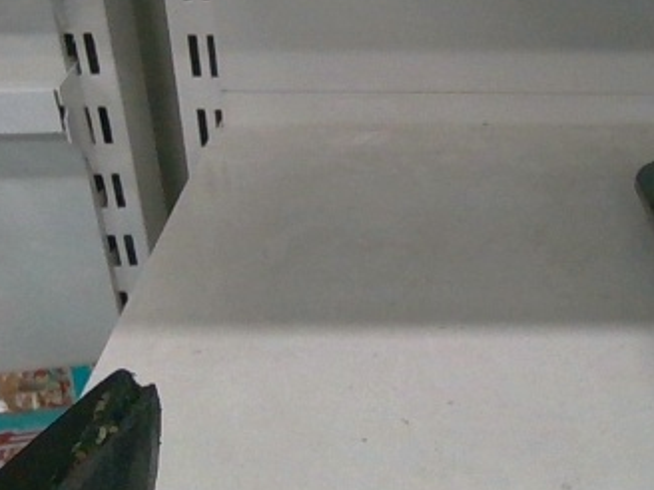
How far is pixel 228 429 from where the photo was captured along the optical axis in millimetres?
298

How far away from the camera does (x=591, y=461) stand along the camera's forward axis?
0.887 feet

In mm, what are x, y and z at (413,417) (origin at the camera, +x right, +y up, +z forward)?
(32, -63, 295)

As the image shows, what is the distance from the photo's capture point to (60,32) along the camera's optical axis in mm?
497

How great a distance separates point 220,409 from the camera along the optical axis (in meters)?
0.307

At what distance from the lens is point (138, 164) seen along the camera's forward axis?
554mm

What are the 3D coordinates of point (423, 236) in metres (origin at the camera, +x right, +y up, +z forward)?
(0.048, 0.005, 0.401)

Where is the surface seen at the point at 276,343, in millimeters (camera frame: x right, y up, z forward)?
(-20, -40, 337)

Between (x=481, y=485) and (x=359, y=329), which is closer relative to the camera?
(x=481, y=485)

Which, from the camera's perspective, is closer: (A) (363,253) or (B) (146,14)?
(A) (363,253)

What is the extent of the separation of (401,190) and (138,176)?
20.5 centimetres

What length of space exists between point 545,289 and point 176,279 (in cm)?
16.9

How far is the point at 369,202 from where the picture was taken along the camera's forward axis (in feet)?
1.417

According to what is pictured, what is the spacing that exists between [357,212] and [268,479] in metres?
0.179

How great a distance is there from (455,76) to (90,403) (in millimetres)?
436

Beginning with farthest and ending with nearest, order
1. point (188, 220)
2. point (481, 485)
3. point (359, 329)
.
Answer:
1. point (188, 220)
2. point (359, 329)
3. point (481, 485)

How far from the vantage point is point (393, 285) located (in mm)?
367

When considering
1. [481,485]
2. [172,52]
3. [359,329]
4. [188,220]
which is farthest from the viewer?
[172,52]

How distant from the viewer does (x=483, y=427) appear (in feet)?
0.945

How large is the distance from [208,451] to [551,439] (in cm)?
12.0

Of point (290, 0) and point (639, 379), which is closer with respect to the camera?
point (639, 379)

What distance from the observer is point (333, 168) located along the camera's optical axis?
46.8 centimetres

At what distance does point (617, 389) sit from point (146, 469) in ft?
0.777
